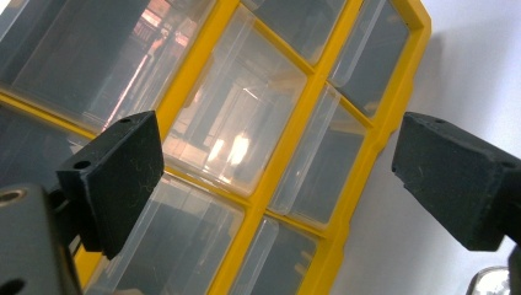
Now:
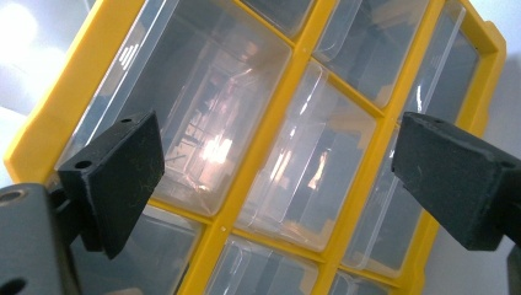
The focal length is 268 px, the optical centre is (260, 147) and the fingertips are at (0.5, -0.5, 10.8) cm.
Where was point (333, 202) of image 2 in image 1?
[262, 153]
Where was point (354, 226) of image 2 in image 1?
[281, 175]
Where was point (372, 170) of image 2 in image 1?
[301, 122]
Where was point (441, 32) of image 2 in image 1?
[371, 1]
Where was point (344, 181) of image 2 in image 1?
[274, 132]
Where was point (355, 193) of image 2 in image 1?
[284, 144]
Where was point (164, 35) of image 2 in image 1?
out of view
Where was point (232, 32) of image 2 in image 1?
out of view
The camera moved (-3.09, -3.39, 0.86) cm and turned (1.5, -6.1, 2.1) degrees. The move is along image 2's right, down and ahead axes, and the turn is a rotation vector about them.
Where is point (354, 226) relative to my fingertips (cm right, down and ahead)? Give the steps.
Same point in image 1: (281, 175)
Lens distortion: small
Corrected for the turn = (281, 175) rotated by (-1.5, 6.1, -2.1) degrees = (311, 181)
Parallax in y = 181 - 226 = -45 px
Pixels from centre = 181 - 147 = 34 px
Depth = (focal length * move down - pixels from centre * move ahead) / parallax = (268 * (-3.39) - 34 * 0.86) / (-45) = (-908.52 - 29.24) / (-45) = -937.76 / (-45) = 20.8 cm
Right of the camera = (x - centre x) * depth / focal length = (354 - 260) * 20.8 / 268 = 7.3 cm
Down from the camera = (y - centre y) * depth / focal length = (226 - 147) * 20.8 / 268 = 6.1 cm
From the fingertips = (right, down, depth) - fingertips = (7.3, 6.1, 20.8) - (0.5, -0.5, 10.8) = (6.8, 6.6, 10.0) cm
If I closed now, would that point be between the fingertips? no
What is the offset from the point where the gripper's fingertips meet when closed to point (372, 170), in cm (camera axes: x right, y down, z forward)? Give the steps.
Same point in image 1: (301, 122)
Lens distortion: small
Corrected for the turn = (301, 122) rotated by (-1.5, 6.1, -2.1) degrees = (330, 127)
Parallax in y = 127 - 170 = -43 px
Pixels from centre = 127 - 147 = -20 px
Depth = (focal length * move down - pixels from centre * move ahead) / parallax = (268 * (-3.39) - (-20) * 0.86) / (-43) = (-908.52 - (-17.2)) / (-43) = -891.32 / (-43) = 20.7 cm
Right of the camera = (x - centre x) * depth / focal length = (372 - 260) * 20.7 / 268 = 8.7 cm
Down from the camera = (y - centre y) * depth / focal length = (170 - 147) * 20.7 / 268 = 1.8 cm
From the fingertips = (right, down, depth) - fingertips = (8.7, 1.8, 20.7) - (0.5, -0.5, 10.8) = (8.2, 2.3, 9.9) cm
If I closed now, would that point be between the fingertips? no
